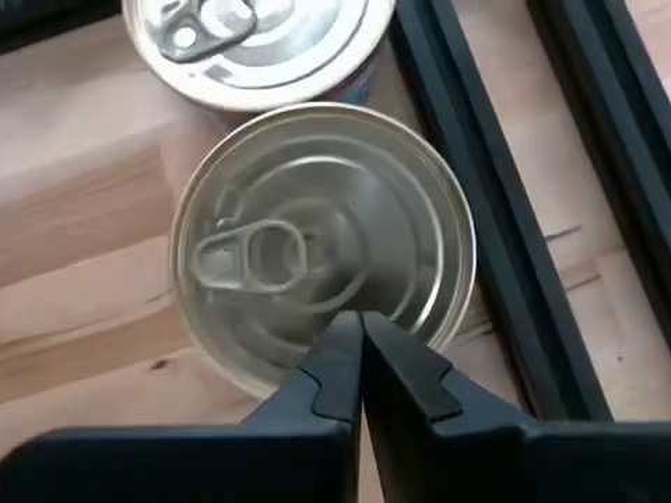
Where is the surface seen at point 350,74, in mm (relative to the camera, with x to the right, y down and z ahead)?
(4, -54, 137)

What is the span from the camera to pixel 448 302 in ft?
0.406

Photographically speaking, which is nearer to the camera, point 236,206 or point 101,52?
point 236,206

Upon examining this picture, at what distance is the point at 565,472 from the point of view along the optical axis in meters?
0.036

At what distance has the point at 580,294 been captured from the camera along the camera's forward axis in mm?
159

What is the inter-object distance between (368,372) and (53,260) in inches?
5.93

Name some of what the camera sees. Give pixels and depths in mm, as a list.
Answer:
- silver pull-tab tin [320,243]: 128 mm

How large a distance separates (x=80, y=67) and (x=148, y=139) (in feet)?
0.150

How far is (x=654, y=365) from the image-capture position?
15.5 centimetres

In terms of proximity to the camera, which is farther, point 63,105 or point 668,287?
point 63,105

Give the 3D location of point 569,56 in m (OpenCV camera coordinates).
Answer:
(0.086, -0.071, 0.167)

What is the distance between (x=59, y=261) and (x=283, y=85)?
116 mm

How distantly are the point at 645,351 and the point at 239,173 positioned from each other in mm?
147

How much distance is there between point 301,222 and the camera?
0.129m

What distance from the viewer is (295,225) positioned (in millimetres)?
128

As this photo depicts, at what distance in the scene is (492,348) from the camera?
0.543 feet

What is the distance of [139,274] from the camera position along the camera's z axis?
17.4 cm
